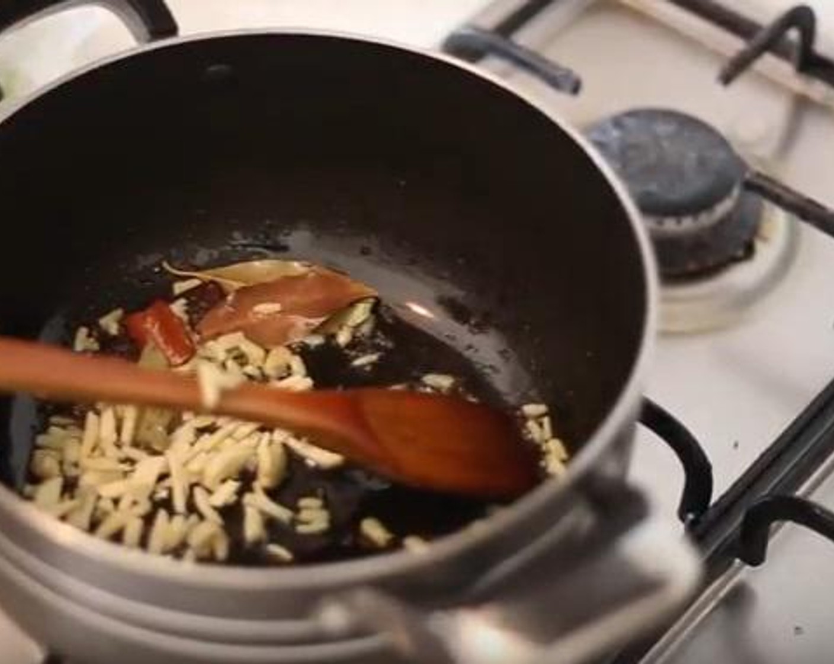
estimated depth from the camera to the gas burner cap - 915 millimetres
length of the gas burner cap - 65 millimetres
